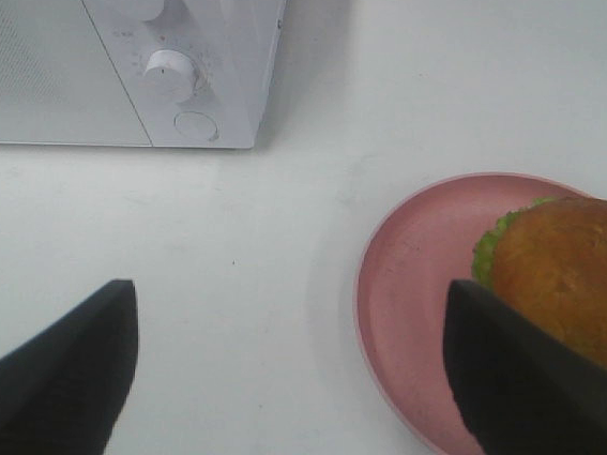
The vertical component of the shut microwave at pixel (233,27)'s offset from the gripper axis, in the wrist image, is 3.7 cm up.
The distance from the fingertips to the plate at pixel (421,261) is 28.9 cm.
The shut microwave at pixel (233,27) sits 37.6 cm from the camera.
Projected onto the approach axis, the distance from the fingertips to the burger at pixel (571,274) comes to 13.6 cm.
